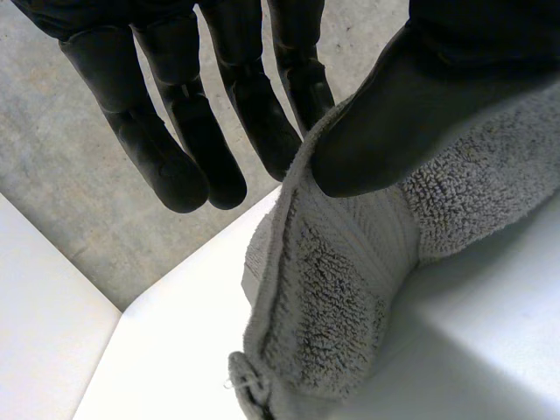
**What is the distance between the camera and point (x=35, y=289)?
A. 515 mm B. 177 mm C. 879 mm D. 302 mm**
A

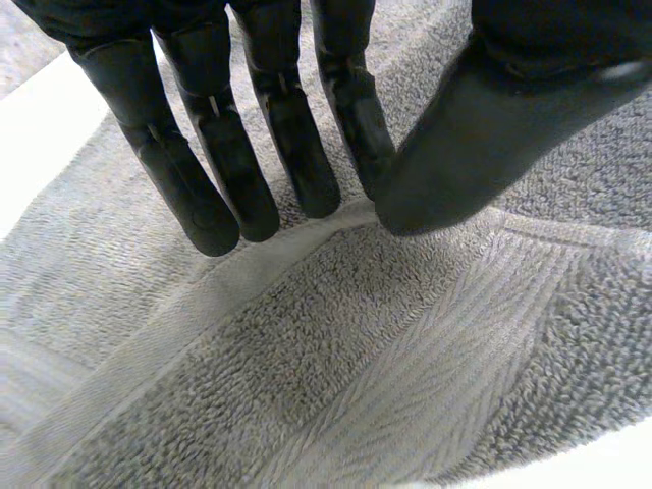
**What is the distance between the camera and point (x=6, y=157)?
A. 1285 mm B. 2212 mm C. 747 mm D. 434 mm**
D

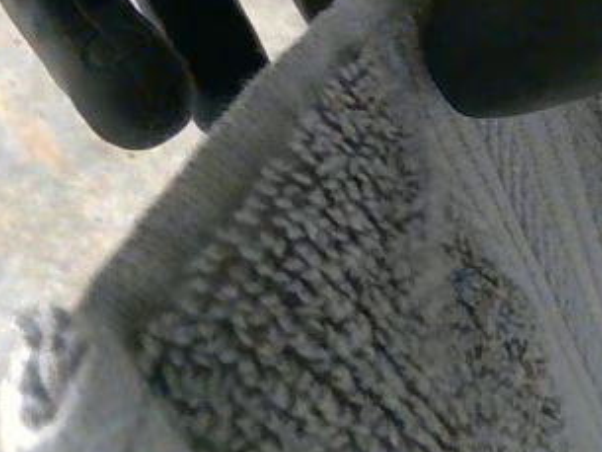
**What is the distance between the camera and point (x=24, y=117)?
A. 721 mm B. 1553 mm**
A

